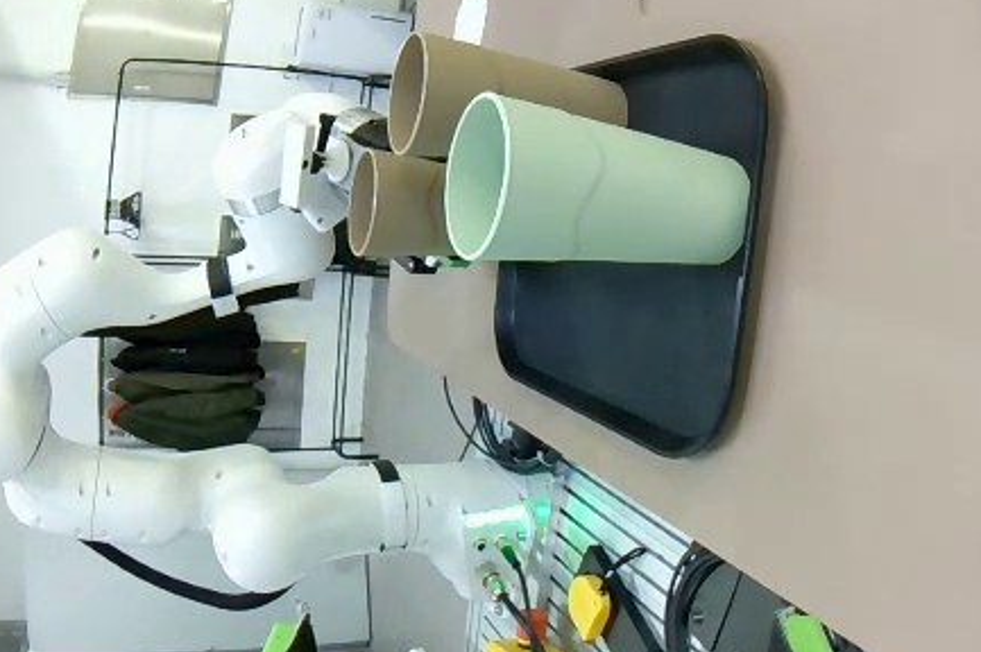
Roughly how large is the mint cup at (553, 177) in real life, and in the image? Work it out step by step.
Physical size ≈ 17.1 cm
Edges: (447, 175), (748, 183)
Size in the image = sqrt((748 - 447)^2 + (183 - 175)^2) = 301 px
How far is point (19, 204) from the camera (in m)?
3.609
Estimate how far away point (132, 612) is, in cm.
433.9
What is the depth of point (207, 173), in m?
3.922
